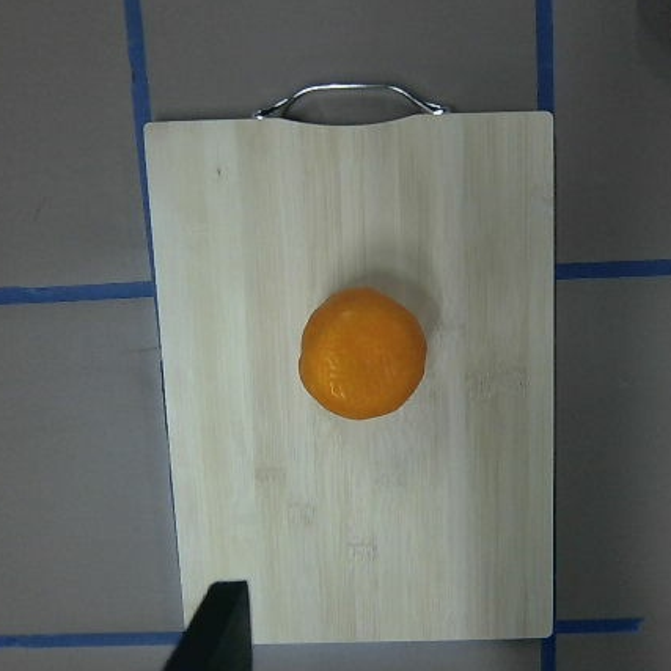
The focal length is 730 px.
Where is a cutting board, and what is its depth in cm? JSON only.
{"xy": [399, 527], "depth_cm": 47.1}
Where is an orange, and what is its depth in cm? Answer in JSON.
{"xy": [362, 365], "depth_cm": 38.3}
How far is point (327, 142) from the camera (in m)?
0.434
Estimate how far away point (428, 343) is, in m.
0.453
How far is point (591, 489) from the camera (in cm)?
47.5
